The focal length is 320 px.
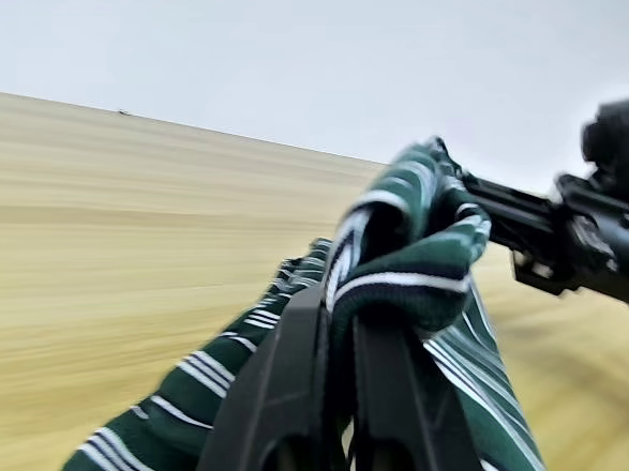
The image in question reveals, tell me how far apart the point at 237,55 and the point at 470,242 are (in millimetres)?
565

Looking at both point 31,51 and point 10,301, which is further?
point 31,51

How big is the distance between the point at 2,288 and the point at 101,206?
112mm

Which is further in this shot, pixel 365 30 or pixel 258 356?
pixel 365 30

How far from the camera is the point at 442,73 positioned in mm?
676

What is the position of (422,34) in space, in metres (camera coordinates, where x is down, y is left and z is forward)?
(-0.376, -0.204, 0.628)

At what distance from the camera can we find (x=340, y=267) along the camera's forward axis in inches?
3.02

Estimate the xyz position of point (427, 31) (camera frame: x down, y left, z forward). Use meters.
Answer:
(-0.381, -0.212, 0.627)

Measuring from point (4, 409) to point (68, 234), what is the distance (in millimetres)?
133

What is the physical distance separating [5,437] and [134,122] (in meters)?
0.499

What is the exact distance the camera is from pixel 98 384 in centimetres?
14.4

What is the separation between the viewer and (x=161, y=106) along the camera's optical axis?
1.788 ft

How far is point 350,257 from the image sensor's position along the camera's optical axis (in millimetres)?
78

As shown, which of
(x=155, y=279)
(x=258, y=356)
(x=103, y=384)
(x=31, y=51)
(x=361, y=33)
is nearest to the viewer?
(x=258, y=356)

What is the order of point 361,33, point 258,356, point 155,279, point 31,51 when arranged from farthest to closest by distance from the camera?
point 361,33
point 31,51
point 155,279
point 258,356

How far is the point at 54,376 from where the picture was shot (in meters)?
0.144

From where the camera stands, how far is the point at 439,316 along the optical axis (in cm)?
6.6

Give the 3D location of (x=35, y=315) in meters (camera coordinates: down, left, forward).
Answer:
(0.041, 0.140, 0.169)

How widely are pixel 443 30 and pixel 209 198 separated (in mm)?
576

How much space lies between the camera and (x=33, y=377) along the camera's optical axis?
0.142 meters

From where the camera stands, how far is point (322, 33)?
22.37 inches

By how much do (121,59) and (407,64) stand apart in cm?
48.5
